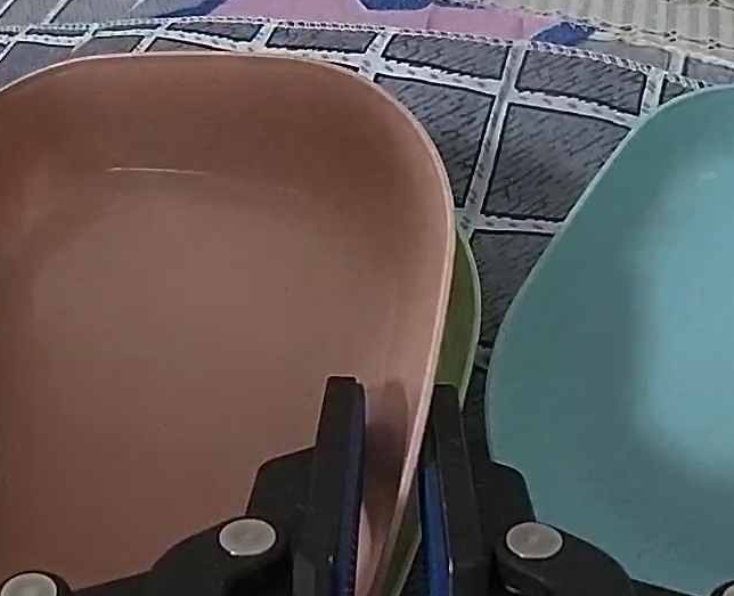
Which is closest to the camera between the spot at (336, 21) and the spot at (47, 488)?
(A) the spot at (47, 488)
(B) the spot at (336, 21)
=> (A) the spot at (47, 488)
When you look at this photo, can you tell me which of the two, the spot at (561, 447) or the spot at (54, 212), is positioned farther away from the camera that took it?
(A) the spot at (54, 212)
(B) the spot at (561, 447)
=> (A) the spot at (54, 212)
From the camera, how far is the spot at (192, 187)?
(A) 23 inches
(B) 7 inches
(C) 13 inches
=> (B) 7 inches
